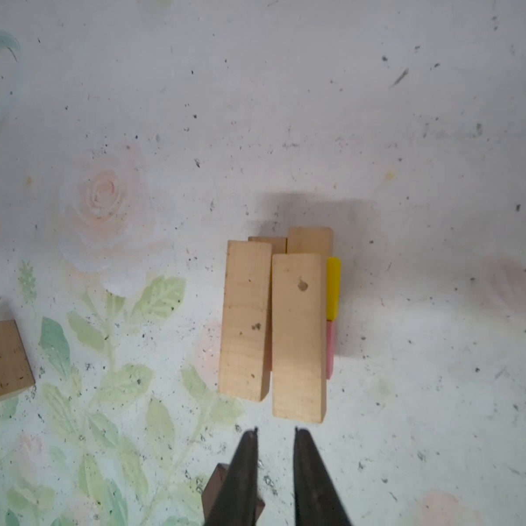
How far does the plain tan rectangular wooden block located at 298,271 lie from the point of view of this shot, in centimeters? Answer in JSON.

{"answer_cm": 14.0}

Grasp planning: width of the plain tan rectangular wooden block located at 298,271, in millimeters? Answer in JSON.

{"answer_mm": 26}

